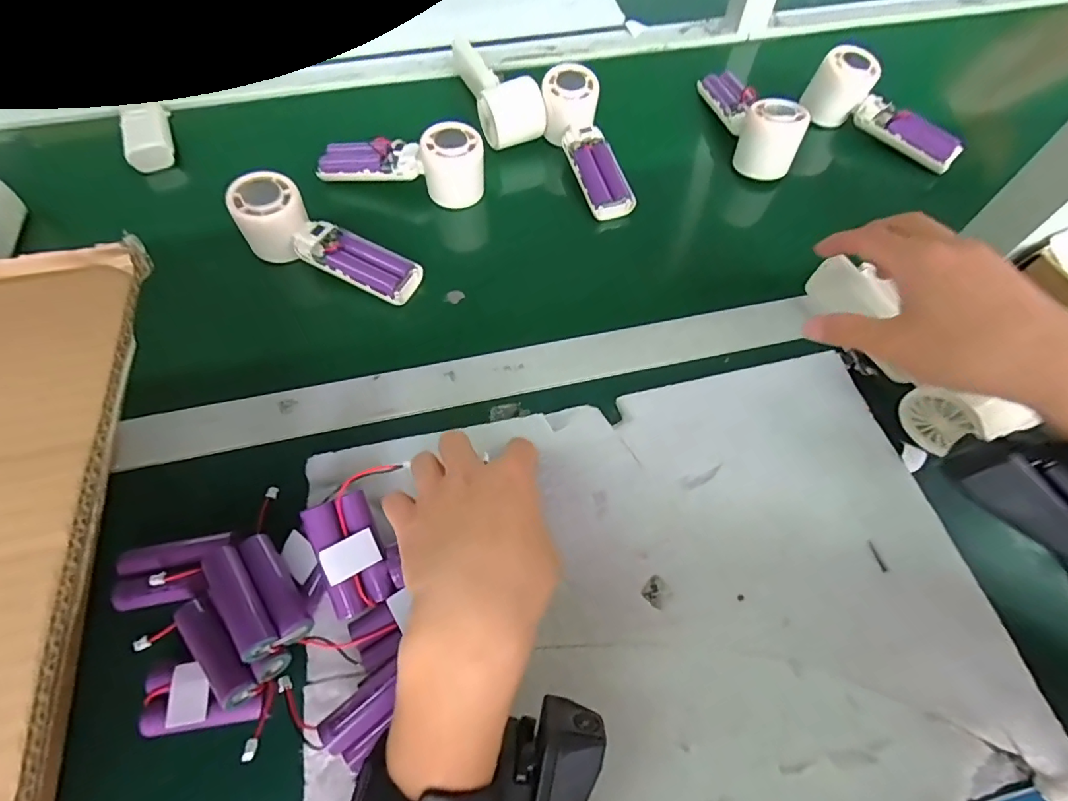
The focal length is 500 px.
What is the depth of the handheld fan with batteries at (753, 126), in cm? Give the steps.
Edges: (696, 86), (805, 135)
Physical span ≈ 12.3 cm
Apparent span = √((805 − 696)² + (135 − 86)²) = 120 px
Distance = focal length × physical span / apparent span = 500 × 12.3 / 120 = 51.2 cm
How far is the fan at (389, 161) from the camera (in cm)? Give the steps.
Edges: (316, 167), (483, 167)
Physical span ≈ 15.9 cm
Apparent span = 483 − 316 = 167 px
Distance = focal length × physical span / apparent span = 500 × 15.9 / 167 = 47.6 cm
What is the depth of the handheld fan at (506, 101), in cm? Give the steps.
Edges: (460, 37), (507, 148)
Physical span ≈ 12.9 cm
Apparent span = √((507 − 460)² + (148 − 37)²) = 121 px
Distance = focal length × physical span / apparent span = 500 × 12.9 / 121 = 53.3 cm
